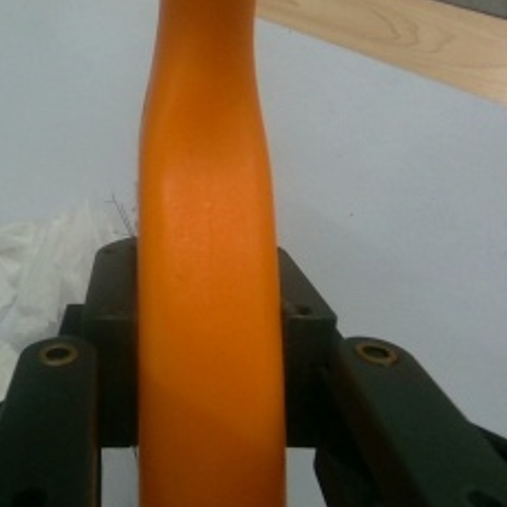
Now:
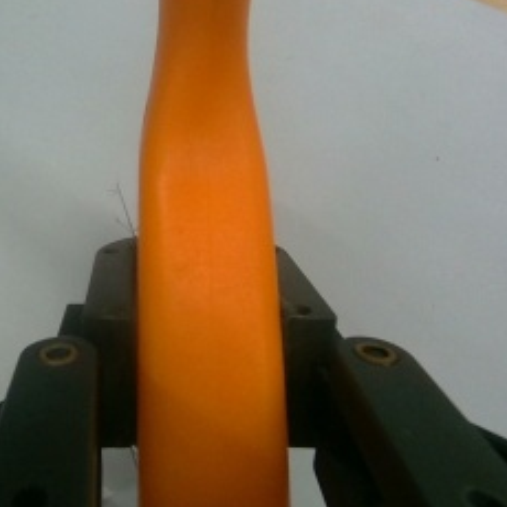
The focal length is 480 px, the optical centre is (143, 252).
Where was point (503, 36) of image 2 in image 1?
[411, 98]
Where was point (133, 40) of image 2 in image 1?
[71, 127]
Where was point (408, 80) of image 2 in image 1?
[323, 145]
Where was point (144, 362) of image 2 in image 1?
on the gripper
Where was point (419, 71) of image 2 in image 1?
[334, 136]
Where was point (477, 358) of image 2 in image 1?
hidden
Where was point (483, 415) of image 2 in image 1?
hidden
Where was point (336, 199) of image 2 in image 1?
hidden
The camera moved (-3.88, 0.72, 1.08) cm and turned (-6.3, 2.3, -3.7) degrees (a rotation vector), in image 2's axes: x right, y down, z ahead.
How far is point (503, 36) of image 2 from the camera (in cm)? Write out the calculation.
Match in image 1: (411, 98)
Lens distortion: small
With the camera's turn undone = (411, 98) rotated by (6.3, -2.3, 3.7) degrees = (408, 59)
Shift in x = 408 - 503 = -95 px
Pixels from centre = 408 - 143 = 265 px
Depth = (focal length * move right - pixels from centre * move ahead) / shift = (480 * (-3.88) - 265 * 1.08) / (-95) = (-1862.4 - 286.2) / (-95) = -2148.6 / (-95) = 22.6 cm
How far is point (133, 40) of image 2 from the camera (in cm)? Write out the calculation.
Match in image 1: (71, 127)
Lens distortion: small
With the camera's turn undone = (71, 127) rotated by (6.3, -2.3, 3.7) degrees = (59, 62)
Shift in x = 59 - 133 = -74 px
Pixels from centre = 59 - 143 = -84 px
Depth = (focal length * move right - pixels from centre * move ahead) / shift = (480 * (-3.88) - (-84) * 1.08) / (-74) = (-1862.4 - (-90.72)) / (-74) = -1771.68 / (-74) = 23.9 cm
